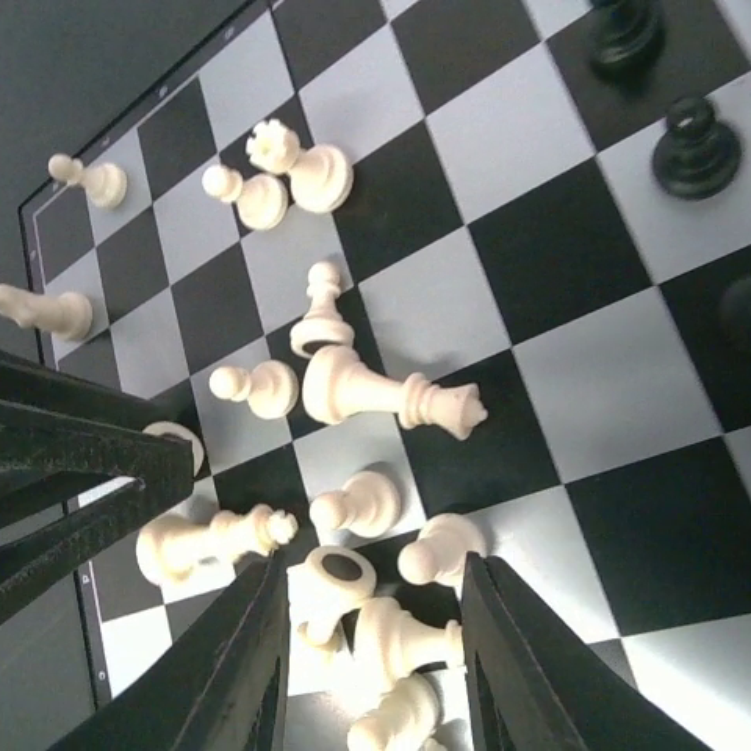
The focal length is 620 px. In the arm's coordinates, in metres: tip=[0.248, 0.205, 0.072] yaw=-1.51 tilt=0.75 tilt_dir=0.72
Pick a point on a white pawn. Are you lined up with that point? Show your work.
White pawn: pixel (105, 180)
Going straight down, the gripper lands at: (446, 562)
Gap right in the picture ~ -0.127 m
Gap up in the picture ~ 0.113 m
Picture right, in the arm's axes = (cos(yaw), sin(yaw)) = (cos(-1.51), sin(-1.51)) = (0.061, -0.998)
Picture up, in the arm's axes = (-sin(yaw), cos(yaw)) = (0.998, 0.061)
Move = gap right * picture right + gap up * picture up = -0.127 * (0.061, -0.998) + 0.113 * (0.998, 0.061) = (0.105, 0.134) m
New position = tip + move = (0.248, 0.205) + (0.105, 0.134) = (0.353, 0.339) m
Length of the move = sqrt(0.105**2 + 0.134**2) = 0.170 m
Lined up (within 0.02 m)? 0.170 >= 0.02, so no
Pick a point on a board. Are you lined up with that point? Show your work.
Board: pixel (512, 249)
Going straight down, the gripper lands at: (446, 562)
Gap right in the picture ~ 0.010 m
Gap up in the picture ~ 0.067 m
Picture right, in the arm's axes = (cos(yaw), sin(yaw)) = (cos(-1.51), sin(-1.51)) = (0.061, -0.998)
Picture up, in the arm's axes = (-sin(yaw), cos(yaw)) = (0.998, 0.061)
Move = gap right * picture right + gap up * picture up = 0.010 * (0.061, -0.998) + 0.067 * (0.998, 0.061) = (0.067, -0.006) m
New position = tip + move = (0.248, 0.205) + (0.067, -0.006) = (0.315, 0.199) m
Length of the move = sqrt(0.067**2 + (-0.006)**2) = 0.067 m
Lined up (within 0.02 m)? 0.067 >= 0.02, so no
